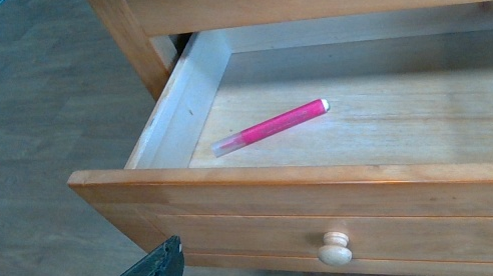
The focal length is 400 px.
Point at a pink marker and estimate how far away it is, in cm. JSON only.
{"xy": [272, 128], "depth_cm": 42.1}
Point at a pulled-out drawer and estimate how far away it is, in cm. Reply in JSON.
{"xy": [317, 173], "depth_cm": 24.7}
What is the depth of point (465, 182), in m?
0.227
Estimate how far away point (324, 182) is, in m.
0.244
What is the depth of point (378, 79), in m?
0.445
